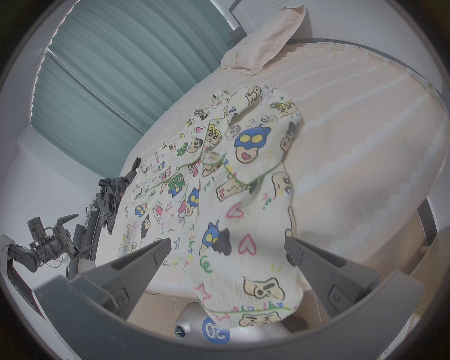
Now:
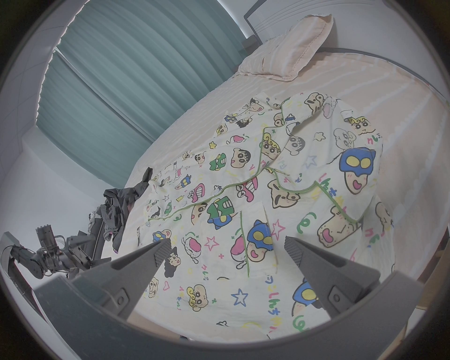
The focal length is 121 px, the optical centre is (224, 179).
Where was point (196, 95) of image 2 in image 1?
[184, 88]
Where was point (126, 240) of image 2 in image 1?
[118, 221]
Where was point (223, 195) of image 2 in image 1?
[178, 173]
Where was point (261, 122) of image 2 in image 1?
[215, 115]
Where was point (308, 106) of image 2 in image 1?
[246, 98]
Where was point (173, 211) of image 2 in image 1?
[150, 188]
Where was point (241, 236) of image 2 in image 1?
[184, 200]
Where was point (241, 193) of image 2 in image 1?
[191, 171]
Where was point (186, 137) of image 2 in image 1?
[168, 130]
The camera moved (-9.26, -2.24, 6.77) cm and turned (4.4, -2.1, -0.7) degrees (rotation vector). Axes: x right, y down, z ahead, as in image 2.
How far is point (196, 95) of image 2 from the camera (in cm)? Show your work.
Match in image 1: (184, 88)
Lens distortion: too large to triangulate
Estimated depth ~ 126.5 cm
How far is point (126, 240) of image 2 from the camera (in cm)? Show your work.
Match in image 1: (118, 221)
Lens distortion: too large to triangulate
Estimated depth ~ 39.2 cm
